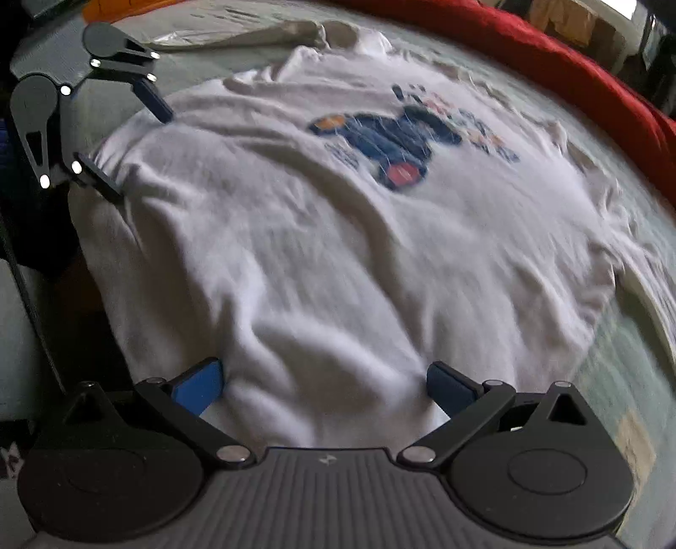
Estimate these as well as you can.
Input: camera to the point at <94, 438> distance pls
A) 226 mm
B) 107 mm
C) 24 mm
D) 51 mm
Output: D) 51 mm
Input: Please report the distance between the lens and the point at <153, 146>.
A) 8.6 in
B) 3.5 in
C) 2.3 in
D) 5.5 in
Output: A) 8.6 in
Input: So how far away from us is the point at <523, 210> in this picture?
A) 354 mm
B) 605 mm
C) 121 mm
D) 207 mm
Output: D) 207 mm
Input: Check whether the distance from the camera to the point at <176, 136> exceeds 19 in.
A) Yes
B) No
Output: B) No
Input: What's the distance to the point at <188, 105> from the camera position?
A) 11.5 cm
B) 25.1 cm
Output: B) 25.1 cm
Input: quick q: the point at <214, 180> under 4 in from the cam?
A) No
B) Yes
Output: A) No
